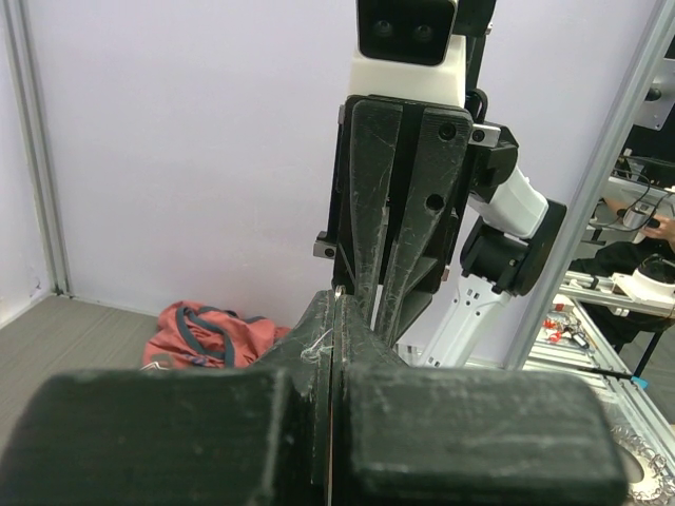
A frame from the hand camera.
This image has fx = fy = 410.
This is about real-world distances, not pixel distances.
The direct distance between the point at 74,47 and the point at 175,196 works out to 30 centimetres.
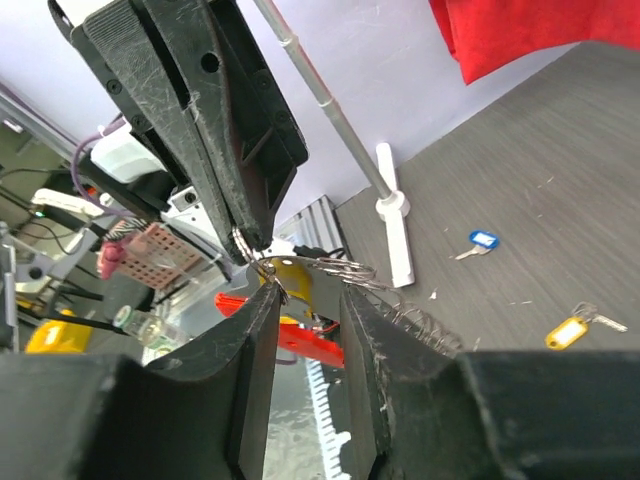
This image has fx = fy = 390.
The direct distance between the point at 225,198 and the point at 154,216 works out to 44 centimetres.
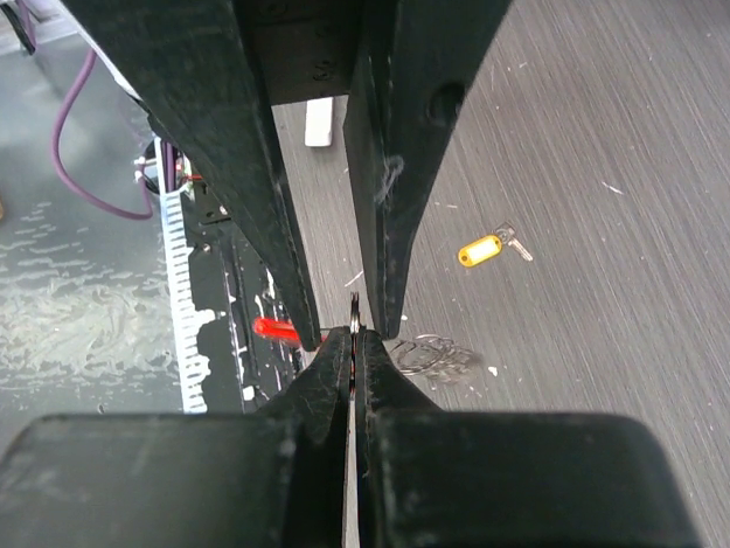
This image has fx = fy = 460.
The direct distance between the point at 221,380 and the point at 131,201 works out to 26 centimetres.
